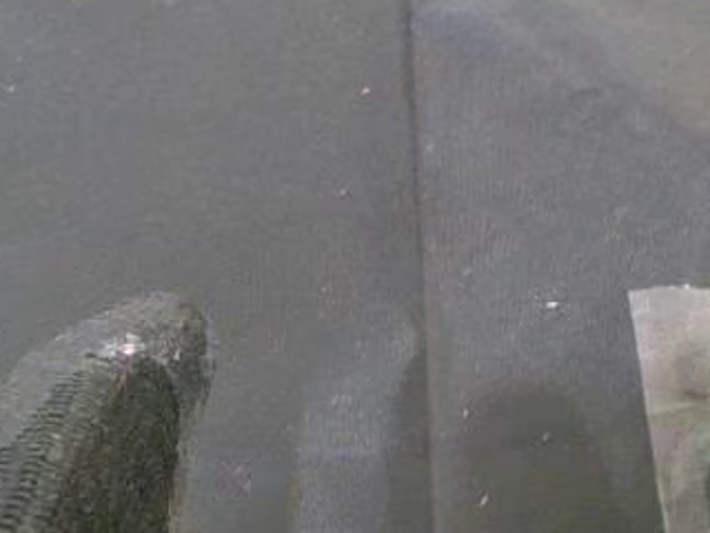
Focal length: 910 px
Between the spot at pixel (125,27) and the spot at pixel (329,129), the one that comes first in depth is the spot at pixel (329,129).
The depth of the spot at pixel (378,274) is 6.4 inches.
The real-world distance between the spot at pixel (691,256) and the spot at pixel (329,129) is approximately 3.1 inches.
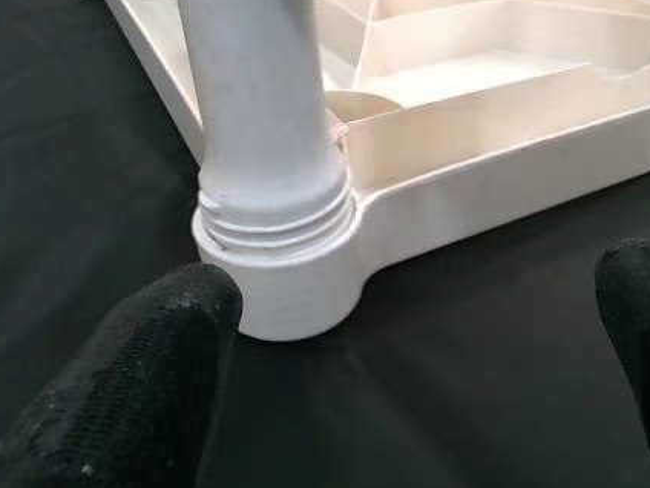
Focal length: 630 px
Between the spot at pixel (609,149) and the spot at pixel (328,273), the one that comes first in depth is the spot at pixel (328,273).
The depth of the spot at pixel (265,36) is 6.5 inches.
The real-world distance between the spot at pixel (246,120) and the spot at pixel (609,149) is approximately 6.4 inches.
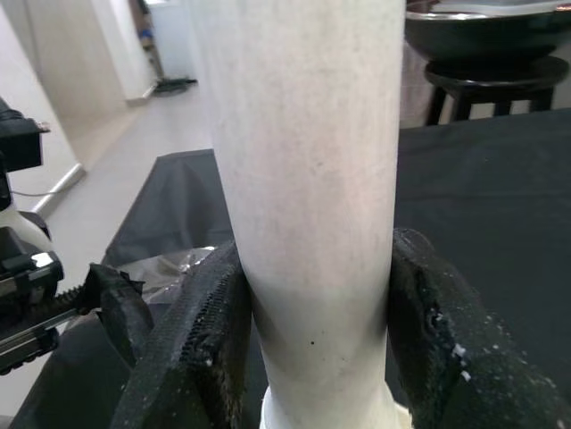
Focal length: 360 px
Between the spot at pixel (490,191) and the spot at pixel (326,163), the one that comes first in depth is the spot at pixel (326,163).
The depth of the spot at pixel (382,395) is 3.7 inches.
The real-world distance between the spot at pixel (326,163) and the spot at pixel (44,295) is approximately 7.3 inches.
